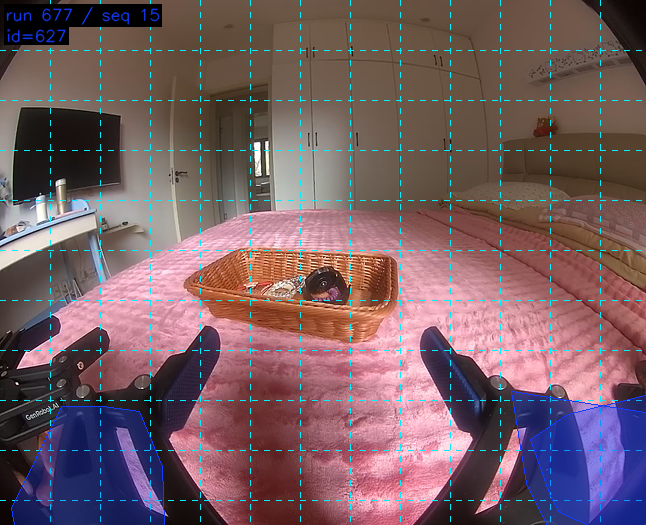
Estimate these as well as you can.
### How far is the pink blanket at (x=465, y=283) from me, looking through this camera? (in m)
0.431 metres.

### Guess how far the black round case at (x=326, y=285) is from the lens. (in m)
0.359 metres.

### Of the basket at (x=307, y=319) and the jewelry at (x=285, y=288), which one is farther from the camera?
The jewelry.

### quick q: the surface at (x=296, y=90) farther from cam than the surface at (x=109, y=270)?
Yep.

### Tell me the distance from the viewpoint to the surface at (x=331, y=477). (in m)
0.126 metres.

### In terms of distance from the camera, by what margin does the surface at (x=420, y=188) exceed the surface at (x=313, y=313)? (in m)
1.815 metres.

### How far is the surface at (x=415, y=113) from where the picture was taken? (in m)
1.854 metres.

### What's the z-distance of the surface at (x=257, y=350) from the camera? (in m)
0.271 metres.

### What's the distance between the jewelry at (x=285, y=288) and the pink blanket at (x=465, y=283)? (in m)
0.341 metres.

